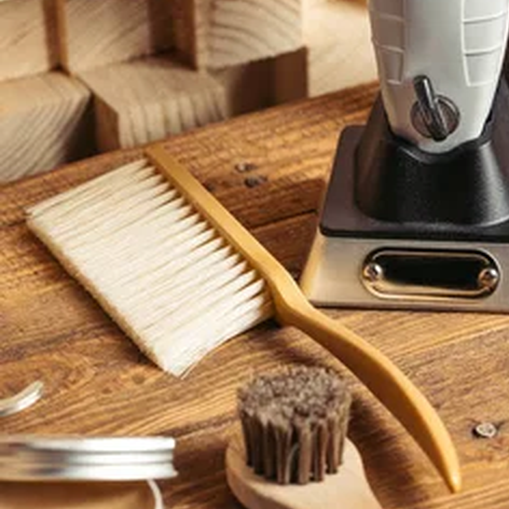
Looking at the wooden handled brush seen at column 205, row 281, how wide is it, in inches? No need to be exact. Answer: Close to 2 inches.
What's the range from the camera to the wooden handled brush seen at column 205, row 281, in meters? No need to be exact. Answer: About 1.01 meters.
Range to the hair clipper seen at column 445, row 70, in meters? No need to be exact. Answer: Roughly 0.99 meters from the viewpoint.
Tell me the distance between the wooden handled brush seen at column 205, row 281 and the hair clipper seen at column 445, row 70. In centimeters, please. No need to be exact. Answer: Roughly 11 centimeters in a straight line.
